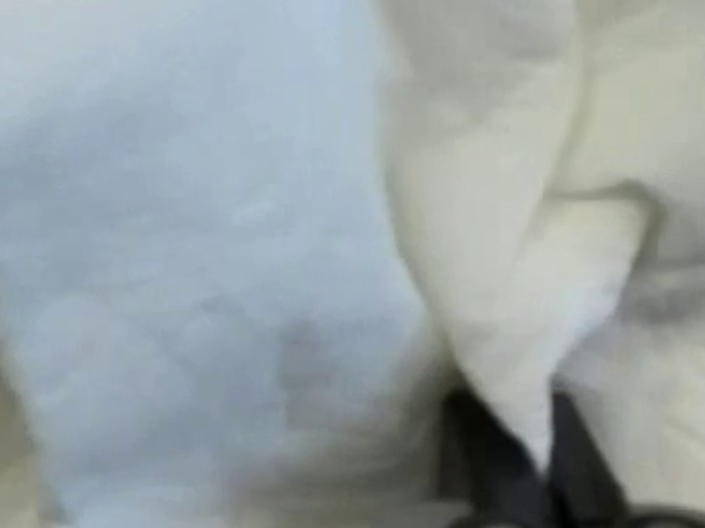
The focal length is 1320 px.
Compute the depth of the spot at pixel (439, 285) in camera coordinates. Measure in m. 0.158 meters
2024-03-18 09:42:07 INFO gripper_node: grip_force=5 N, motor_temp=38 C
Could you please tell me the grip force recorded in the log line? 5 N
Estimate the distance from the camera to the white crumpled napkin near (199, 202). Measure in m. 0.148 meters
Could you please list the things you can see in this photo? Pale crumpled sheets, black gripper jaws
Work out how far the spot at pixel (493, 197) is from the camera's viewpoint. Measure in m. 0.160 meters
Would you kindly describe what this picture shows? It is a blurry close-up of soft, crumpled white and bluish-white material, with dark gripper jaws at the bottom edge by a pointed fold.
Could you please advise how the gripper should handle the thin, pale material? Pinch a raised fold gently and lift slowly
